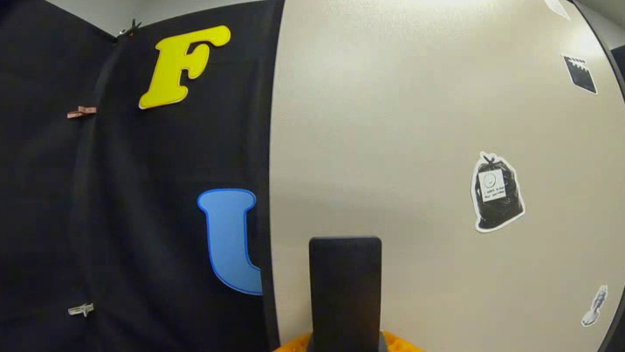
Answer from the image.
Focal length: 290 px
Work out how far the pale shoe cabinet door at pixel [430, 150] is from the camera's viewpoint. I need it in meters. 0.147 meters.
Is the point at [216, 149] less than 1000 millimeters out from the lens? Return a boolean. True
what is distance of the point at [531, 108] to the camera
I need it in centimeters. 15.0 centimeters.
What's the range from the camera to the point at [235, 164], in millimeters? 668 millimeters.
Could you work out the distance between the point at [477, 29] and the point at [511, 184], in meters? 0.135 meters.
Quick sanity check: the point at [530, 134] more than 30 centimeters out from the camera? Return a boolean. False
